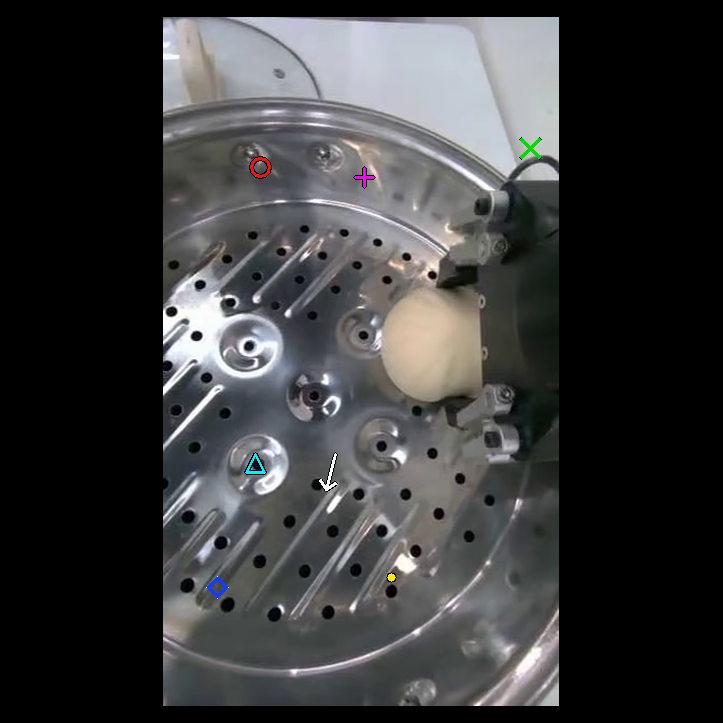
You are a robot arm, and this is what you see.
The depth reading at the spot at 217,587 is 18.4 cm.
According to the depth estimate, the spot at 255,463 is 20.2 cm from the camera.
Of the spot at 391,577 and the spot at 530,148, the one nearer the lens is the spot at 391,577.
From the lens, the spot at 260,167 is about 21.3 cm away.
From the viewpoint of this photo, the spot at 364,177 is 22.4 cm away.
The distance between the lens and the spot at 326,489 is 20.4 cm.
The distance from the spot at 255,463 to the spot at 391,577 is 10.2 cm.
